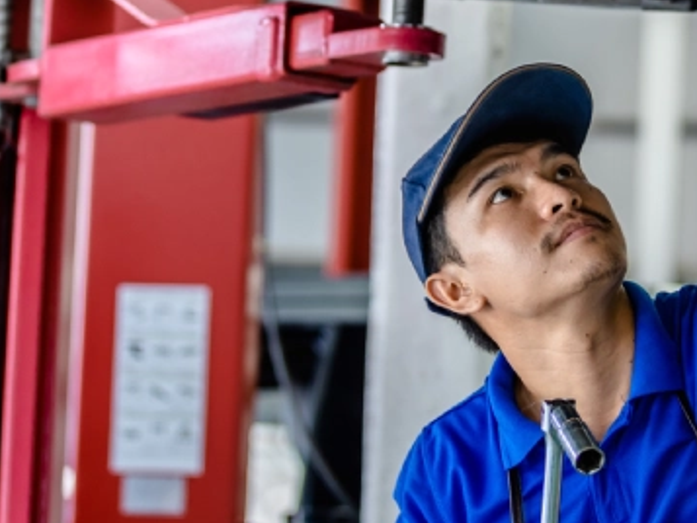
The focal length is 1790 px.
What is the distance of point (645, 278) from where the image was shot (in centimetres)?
924

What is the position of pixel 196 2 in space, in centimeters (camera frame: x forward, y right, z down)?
(352, -30, -51)

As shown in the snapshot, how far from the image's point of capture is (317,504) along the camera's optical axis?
4.56 metres

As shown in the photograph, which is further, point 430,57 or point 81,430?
point 81,430

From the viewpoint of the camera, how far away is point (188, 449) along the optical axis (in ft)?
12.1

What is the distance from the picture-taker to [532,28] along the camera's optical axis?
7962mm

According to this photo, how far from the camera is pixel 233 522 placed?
3684 mm

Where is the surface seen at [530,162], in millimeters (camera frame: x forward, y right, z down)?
(2172, 221, -120)

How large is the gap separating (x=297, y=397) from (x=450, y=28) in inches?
43.8

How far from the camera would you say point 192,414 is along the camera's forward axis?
3.69m

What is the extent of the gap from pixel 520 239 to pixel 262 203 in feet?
6.04

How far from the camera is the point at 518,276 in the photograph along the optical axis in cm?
208

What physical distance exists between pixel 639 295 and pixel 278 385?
278 centimetres

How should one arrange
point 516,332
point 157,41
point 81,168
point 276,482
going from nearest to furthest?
point 516,332 < point 157,41 < point 81,168 < point 276,482

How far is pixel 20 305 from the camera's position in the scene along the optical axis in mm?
3071

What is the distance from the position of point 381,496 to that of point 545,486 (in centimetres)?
221

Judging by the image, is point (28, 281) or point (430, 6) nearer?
point (28, 281)

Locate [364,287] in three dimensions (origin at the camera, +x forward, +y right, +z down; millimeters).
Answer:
(4662, 41, 68)

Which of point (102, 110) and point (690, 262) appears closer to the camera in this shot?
point (102, 110)

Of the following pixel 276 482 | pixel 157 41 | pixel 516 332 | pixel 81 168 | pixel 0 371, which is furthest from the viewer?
pixel 276 482

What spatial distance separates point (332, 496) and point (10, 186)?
1.60 metres

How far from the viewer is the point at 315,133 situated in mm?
10529

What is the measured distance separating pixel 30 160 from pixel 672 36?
6613 millimetres
